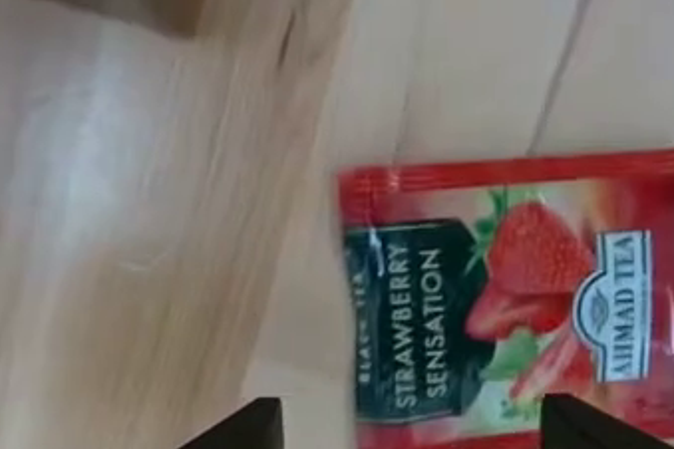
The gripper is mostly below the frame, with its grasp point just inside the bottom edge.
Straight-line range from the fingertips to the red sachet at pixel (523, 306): 4.3 cm.
